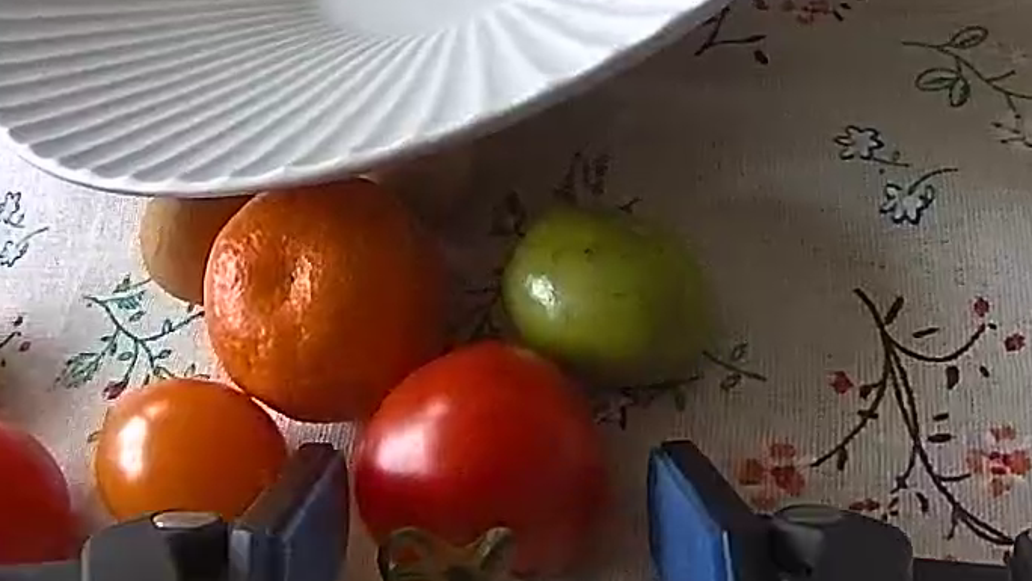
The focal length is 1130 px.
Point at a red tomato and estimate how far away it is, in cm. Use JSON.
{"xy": [480, 459], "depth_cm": 14.6}
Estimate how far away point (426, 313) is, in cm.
17.6
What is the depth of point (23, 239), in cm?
24.8
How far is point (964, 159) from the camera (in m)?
0.184
